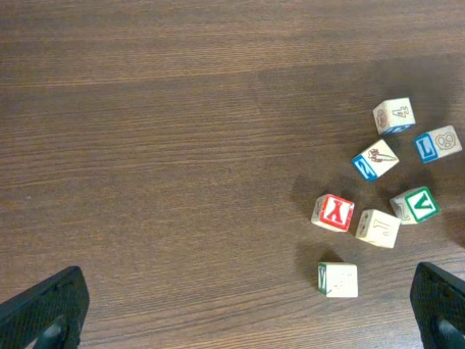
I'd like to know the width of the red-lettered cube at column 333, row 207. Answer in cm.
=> about 3.6 cm
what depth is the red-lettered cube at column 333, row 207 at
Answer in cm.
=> about 33.1 cm
